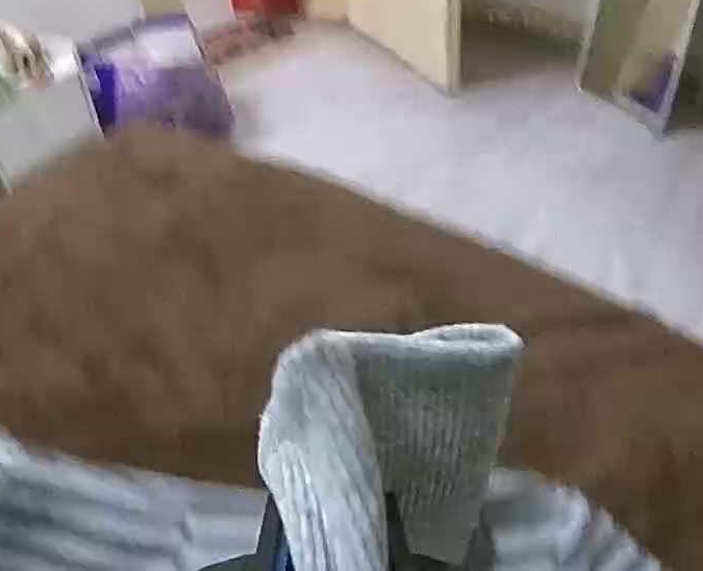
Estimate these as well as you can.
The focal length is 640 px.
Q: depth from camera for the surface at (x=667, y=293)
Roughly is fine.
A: 1.11 m
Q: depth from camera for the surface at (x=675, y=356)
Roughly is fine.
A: 0.40 m
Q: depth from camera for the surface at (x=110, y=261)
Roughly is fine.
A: 0.50 m
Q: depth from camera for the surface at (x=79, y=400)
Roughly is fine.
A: 0.40 m
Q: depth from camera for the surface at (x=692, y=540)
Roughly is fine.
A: 0.30 m
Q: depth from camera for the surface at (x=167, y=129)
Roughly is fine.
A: 0.68 m
